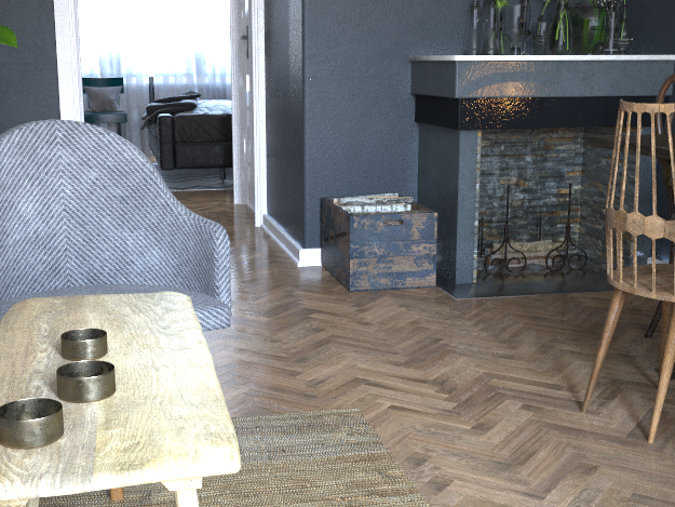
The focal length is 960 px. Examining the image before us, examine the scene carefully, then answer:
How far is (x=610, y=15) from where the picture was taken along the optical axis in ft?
13.9

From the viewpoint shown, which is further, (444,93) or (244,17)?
(244,17)

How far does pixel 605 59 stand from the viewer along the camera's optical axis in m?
4.06

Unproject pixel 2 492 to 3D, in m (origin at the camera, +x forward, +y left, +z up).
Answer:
(0.94, 0.33, -0.24)

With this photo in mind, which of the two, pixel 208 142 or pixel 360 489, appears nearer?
pixel 360 489

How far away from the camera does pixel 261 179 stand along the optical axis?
5556 millimetres

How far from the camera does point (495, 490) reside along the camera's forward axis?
2.17 metres

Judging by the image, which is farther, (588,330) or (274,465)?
(588,330)

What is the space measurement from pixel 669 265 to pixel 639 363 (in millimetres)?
451

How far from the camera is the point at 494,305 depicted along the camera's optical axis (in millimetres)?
3815

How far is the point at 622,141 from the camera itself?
9.05ft

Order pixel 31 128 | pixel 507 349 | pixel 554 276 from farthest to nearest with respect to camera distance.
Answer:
pixel 554 276 > pixel 507 349 > pixel 31 128

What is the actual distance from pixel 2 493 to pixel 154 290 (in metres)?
1.36

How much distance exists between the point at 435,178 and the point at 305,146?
625 mm

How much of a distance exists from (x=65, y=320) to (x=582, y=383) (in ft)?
6.00

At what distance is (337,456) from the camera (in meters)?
2.34

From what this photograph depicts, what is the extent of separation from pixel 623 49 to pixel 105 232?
2844mm

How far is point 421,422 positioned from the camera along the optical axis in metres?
2.58

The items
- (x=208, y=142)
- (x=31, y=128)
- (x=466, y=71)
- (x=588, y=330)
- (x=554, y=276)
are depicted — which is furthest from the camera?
(x=208, y=142)

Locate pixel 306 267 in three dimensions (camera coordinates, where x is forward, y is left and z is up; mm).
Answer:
(4509, 148, -67)

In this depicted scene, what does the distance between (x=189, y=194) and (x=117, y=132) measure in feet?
9.68

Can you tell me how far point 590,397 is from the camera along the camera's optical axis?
265 centimetres

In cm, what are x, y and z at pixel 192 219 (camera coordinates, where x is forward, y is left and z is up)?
(231, 35, 8)
